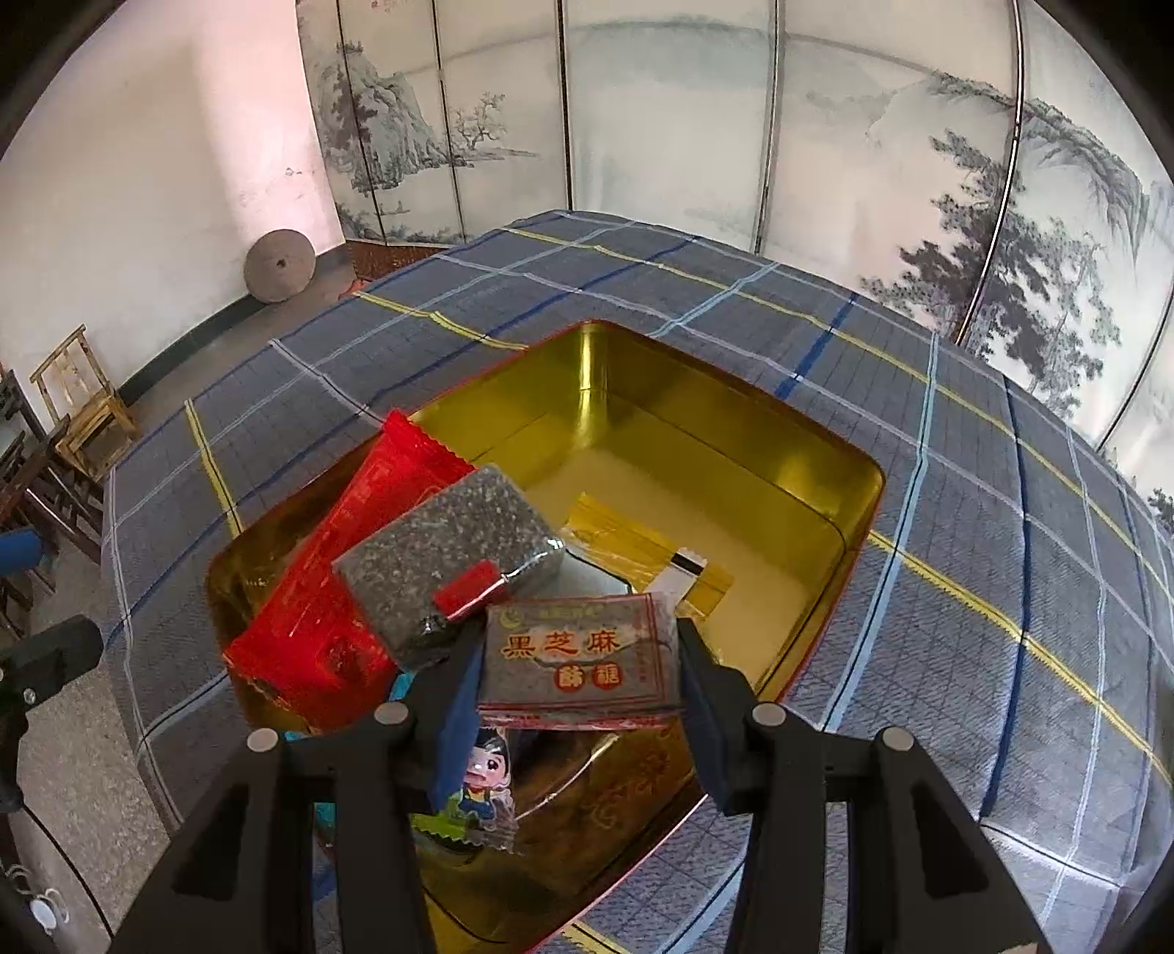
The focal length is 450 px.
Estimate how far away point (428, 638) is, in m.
0.106
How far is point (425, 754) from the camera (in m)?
0.068
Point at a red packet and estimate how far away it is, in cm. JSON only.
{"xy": [308, 602], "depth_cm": 12.5}
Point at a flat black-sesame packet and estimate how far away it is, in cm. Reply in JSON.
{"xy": [579, 654], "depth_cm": 10.2}
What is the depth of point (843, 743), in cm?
6.7
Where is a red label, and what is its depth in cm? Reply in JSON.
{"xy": [469, 591], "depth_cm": 11.2}
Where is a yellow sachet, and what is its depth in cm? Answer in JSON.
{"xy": [646, 544], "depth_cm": 17.1}
